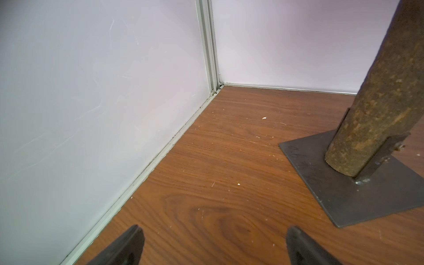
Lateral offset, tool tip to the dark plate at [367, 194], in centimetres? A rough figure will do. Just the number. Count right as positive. 20
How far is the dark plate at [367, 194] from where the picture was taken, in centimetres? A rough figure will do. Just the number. 20
